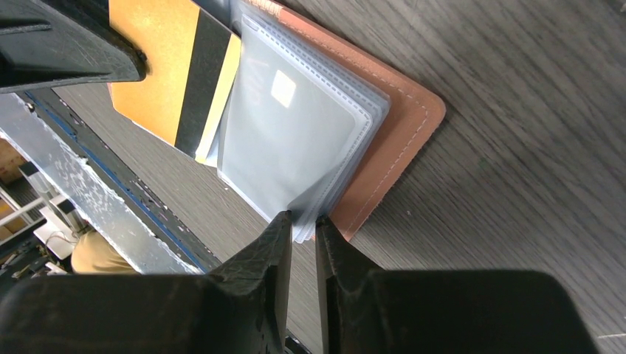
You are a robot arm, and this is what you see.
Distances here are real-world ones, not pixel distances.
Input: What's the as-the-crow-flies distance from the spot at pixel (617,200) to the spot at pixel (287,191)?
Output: About 0.11 metres.
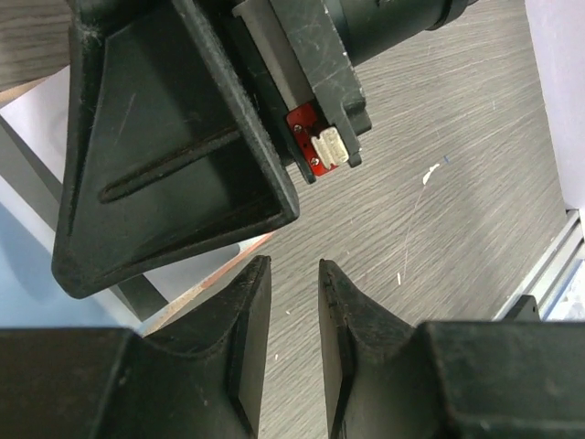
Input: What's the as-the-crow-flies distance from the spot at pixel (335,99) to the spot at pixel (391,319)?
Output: About 0.05 metres.
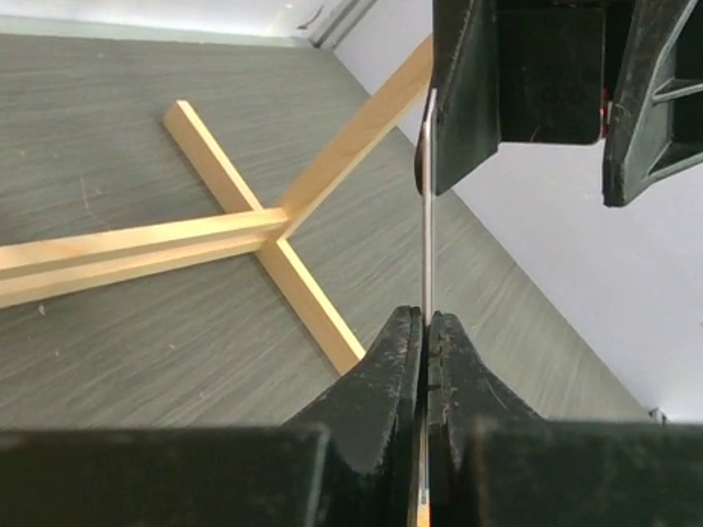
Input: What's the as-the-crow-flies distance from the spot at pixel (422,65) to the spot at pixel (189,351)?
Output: About 0.24 metres.
